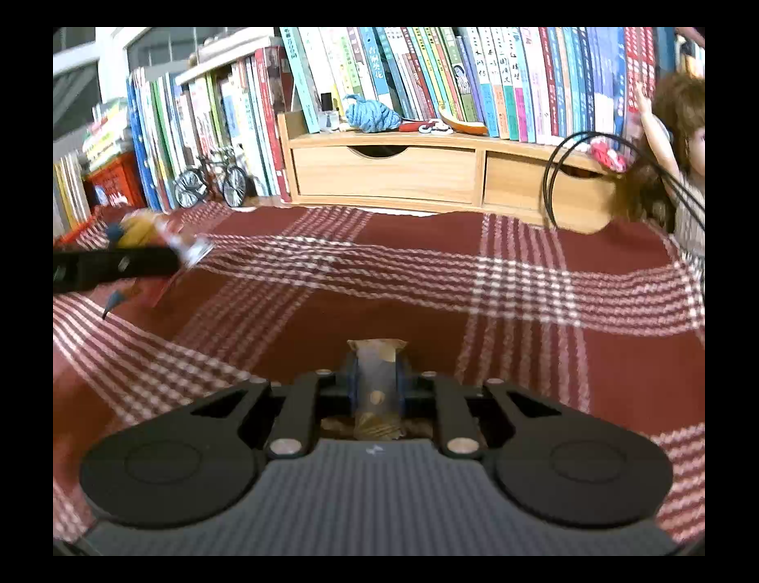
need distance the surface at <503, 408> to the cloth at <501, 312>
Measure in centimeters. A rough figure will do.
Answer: 14 centimetres
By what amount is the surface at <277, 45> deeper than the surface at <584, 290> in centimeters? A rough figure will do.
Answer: 10 centimetres
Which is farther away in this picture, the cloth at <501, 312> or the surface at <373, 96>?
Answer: The surface at <373, 96>
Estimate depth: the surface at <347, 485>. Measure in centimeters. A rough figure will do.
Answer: 5 centimetres
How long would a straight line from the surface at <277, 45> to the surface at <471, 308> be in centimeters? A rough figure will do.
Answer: 41 centimetres
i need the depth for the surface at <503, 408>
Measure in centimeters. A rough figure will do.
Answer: 7 centimetres
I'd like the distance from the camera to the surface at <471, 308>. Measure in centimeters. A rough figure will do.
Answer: 20 centimetres
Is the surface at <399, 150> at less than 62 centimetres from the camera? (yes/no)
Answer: Yes
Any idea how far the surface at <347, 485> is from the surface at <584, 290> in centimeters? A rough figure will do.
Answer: 24 centimetres
